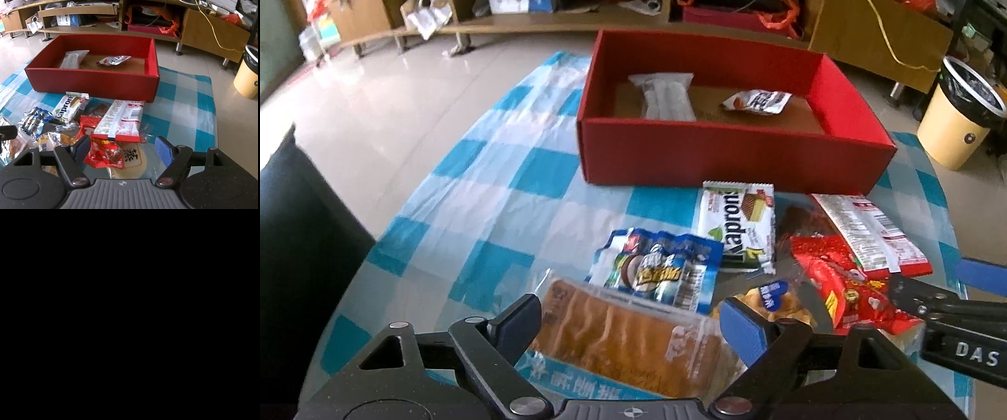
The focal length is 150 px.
Depth of the orange bag near [162, 17] from the viewer?
82.1 cm
Let me know the depth of the surface at [171, 78].
36.1 cm
Which one's nearer, the floor near [3, 60] or the long wooden TV stand near [101, 7]?
the long wooden TV stand
